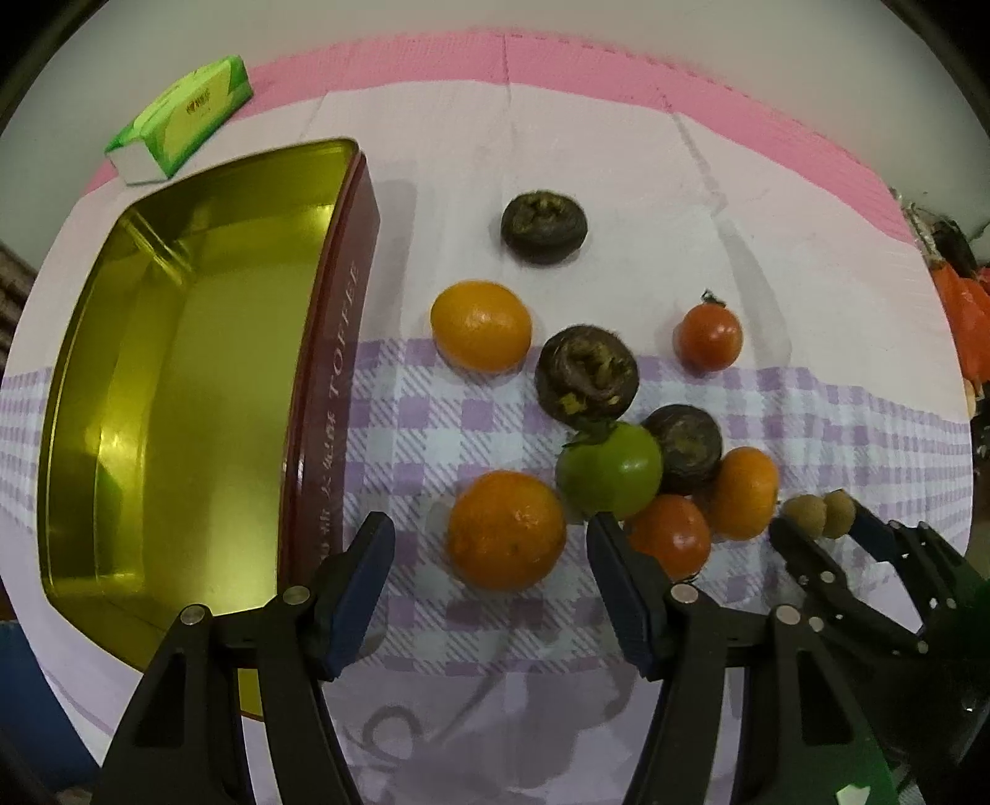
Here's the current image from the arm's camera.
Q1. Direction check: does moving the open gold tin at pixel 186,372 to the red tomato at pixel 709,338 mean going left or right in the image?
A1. Right

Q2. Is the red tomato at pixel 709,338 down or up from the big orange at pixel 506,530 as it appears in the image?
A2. Up

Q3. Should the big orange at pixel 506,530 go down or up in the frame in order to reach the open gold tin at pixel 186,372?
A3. Up

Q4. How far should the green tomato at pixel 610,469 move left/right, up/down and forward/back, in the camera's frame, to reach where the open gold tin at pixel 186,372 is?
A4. 199 millimetres left, 41 millimetres up, 30 millimetres forward

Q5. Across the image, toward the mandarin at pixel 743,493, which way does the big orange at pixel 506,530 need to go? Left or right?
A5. Right

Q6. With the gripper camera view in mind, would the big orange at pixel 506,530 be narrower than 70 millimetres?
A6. Yes

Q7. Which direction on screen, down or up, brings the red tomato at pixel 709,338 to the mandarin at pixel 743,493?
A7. Down

